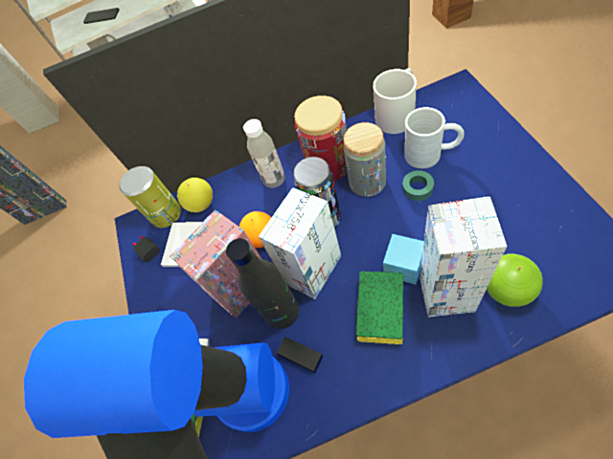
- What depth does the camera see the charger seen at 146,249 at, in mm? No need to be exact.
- Approximately 792 millimeters.
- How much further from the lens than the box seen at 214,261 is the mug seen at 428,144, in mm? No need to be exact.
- About 158 millimeters further away.
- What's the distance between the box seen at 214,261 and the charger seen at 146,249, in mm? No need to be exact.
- 273 millimeters
